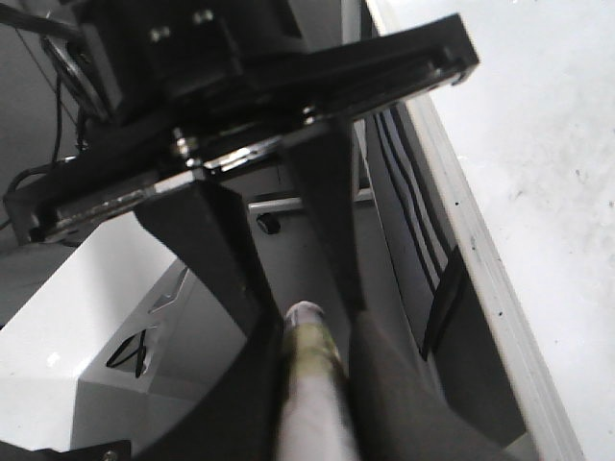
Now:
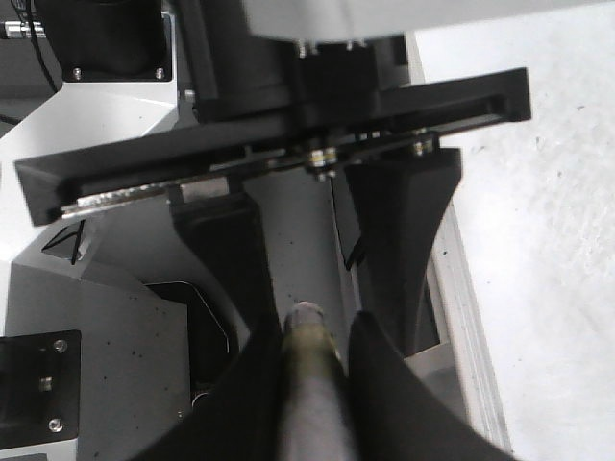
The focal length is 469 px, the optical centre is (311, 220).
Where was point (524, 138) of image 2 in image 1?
[563, 174]
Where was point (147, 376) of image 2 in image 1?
out of view
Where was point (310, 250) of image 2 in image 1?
hidden
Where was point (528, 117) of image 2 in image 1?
moved
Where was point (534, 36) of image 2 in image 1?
[552, 73]
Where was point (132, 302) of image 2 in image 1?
hidden
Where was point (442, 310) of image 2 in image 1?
[510, 383]
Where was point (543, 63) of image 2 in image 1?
[567, 96]
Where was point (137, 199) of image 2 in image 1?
moved
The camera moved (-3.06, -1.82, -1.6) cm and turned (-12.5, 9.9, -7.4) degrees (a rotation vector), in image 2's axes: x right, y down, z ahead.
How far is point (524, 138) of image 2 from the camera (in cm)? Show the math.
Match in image 1: (563, 174)
Lens distortion: small
With the camera's turn undone = (563, 174) rotated by (12.5, -9.9, 7.4) degrees = (484, 102)
Parallax in x = 484 - 524 = -40 px
Pixels from centre = 484 - 311 = 173 px
Depth = (focal length * move right - pixels from centre * move ahead) / parallax = (469 * (-3.06) - 173 * (-1.6)) / (-40) = (-1435.14 - (-276.8)) / (-40) = -1158.34 / (-40) = 29.0 cm
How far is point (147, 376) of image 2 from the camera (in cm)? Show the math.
Match in image 1: out of view, so can't triangulate
Depth by eye: about 68.4 cm
